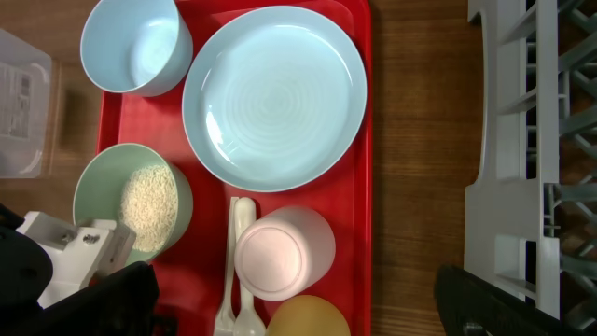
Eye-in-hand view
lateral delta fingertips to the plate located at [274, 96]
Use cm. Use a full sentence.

Laterally, the plate located at [274, 96] lies away from the gripper tips by 2.3 cm to the left.

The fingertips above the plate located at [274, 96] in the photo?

No.

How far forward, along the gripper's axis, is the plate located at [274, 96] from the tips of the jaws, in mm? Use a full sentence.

The axial distance from the jaws to the plate located at [274, 96] is 241 mm.

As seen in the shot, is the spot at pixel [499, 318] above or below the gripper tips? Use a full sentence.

The spot at pixel [499, 318] appears below the gripper tips in the shot.

